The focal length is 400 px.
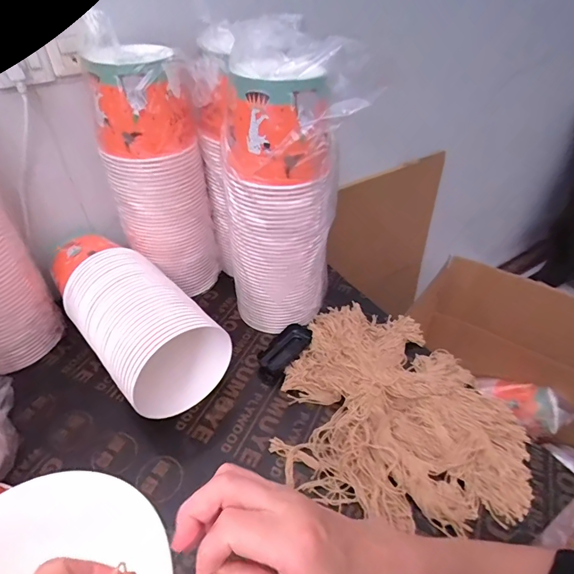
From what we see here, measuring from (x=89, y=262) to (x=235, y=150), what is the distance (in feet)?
0.993

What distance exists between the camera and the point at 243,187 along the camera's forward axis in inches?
22.52

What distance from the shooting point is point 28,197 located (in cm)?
69.0

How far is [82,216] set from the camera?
0.763 metres

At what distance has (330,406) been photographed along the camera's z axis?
2.103 feet

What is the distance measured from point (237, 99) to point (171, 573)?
50.5 cm

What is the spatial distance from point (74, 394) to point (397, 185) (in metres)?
1.140

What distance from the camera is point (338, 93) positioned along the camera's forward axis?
0.528 metres

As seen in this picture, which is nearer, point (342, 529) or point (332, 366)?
point (342, 529)

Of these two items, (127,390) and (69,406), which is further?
(69,406)

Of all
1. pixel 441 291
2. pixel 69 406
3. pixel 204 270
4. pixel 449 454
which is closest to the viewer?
pixel 449 454

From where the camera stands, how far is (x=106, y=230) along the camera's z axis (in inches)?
31.48

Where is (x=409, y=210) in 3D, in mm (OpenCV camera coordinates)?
(437, -274, 1428)

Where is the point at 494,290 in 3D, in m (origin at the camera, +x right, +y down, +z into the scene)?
(0.576, 0.011, 1.110)

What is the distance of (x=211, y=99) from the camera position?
0.645m

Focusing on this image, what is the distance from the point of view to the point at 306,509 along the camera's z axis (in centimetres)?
25.3

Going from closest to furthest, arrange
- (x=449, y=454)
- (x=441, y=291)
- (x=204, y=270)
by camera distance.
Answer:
1. (x=449, y=454)
2. (x=204, y=270)
3. (x=441, y=291)

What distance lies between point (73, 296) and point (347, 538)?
0.567 m

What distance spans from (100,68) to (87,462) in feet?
1.841

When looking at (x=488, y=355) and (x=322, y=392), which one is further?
(x=488, y=355)

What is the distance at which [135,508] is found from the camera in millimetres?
275

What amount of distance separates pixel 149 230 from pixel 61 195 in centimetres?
17.6

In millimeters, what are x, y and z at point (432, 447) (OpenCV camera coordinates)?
(203, 225, 560)
